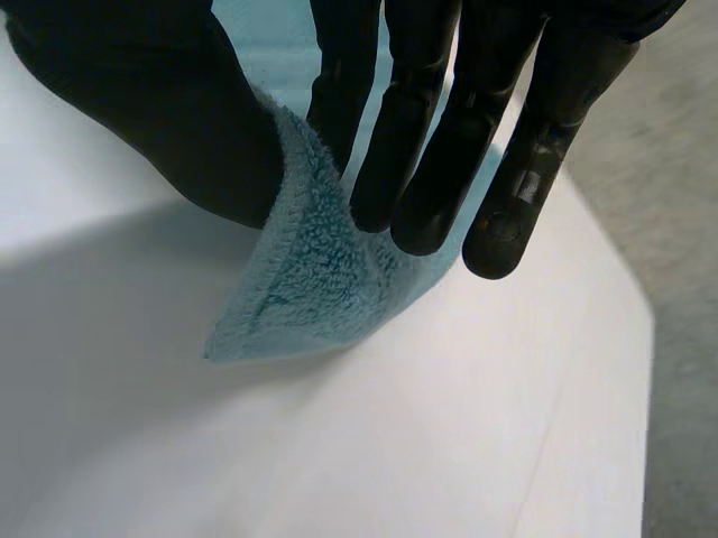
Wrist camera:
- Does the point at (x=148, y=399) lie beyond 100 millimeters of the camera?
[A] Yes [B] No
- A
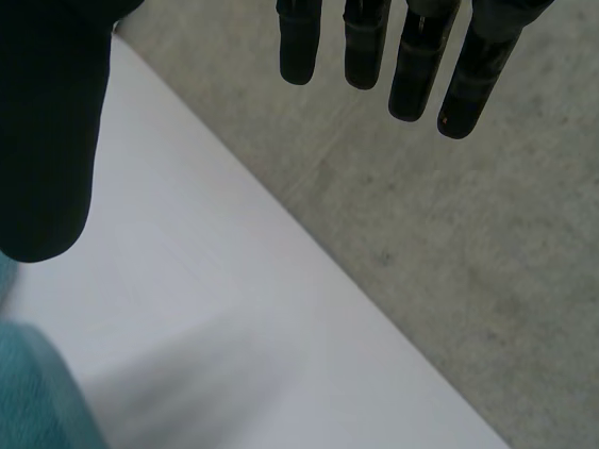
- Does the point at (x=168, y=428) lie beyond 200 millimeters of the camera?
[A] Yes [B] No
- A
